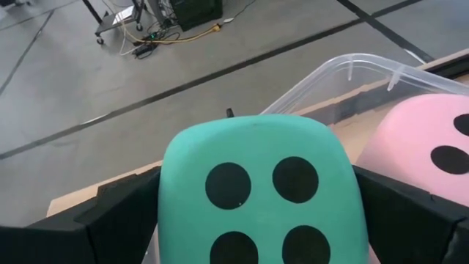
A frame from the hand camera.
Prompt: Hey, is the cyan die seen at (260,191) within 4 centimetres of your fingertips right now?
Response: yes

